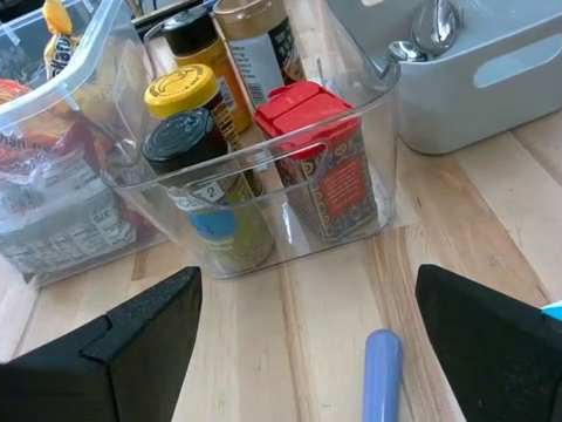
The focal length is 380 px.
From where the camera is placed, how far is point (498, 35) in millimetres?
340

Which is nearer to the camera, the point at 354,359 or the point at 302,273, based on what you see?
the point at 354,359

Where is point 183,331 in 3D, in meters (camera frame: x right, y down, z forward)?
(-0.024, 0.029, 0.091)

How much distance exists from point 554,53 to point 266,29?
203 millimetres

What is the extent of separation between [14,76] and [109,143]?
0.22 metres

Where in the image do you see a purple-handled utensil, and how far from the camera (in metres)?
(383, 363), 0.188 metres

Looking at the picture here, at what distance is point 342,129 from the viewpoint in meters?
0.19

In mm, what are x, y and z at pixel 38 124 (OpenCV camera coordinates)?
(-136, -48, 209)

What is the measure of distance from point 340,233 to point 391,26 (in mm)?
251

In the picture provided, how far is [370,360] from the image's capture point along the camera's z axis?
7.60 inches

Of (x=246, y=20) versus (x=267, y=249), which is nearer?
(x=267, y=249)

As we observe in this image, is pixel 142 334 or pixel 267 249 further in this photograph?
pixel 267 249

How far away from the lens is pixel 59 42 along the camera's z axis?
32.3 centimetres

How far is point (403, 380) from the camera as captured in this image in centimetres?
18.9

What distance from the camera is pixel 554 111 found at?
0.867ft

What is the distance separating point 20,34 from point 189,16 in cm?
19.5

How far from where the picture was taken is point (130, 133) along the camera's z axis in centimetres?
26.8

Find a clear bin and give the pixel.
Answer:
[8,176]

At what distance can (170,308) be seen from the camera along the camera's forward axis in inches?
3.28
